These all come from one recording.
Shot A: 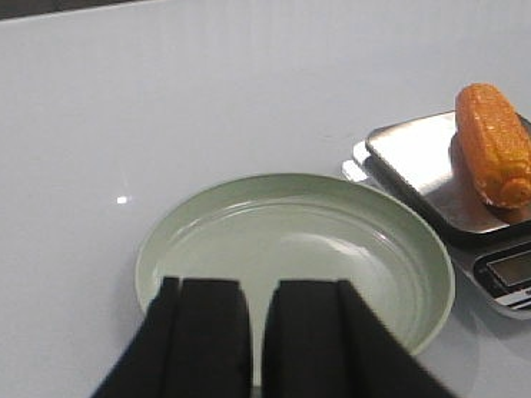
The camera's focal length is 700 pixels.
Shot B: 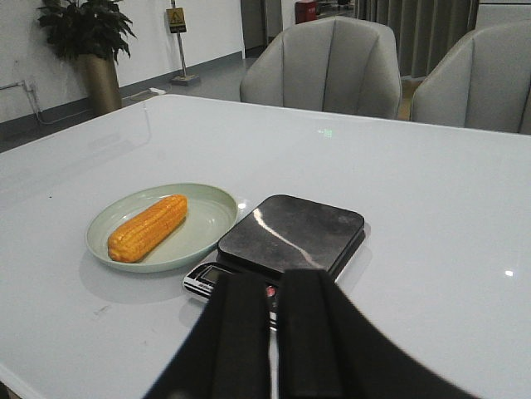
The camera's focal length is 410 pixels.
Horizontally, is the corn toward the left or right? left
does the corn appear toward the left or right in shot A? right
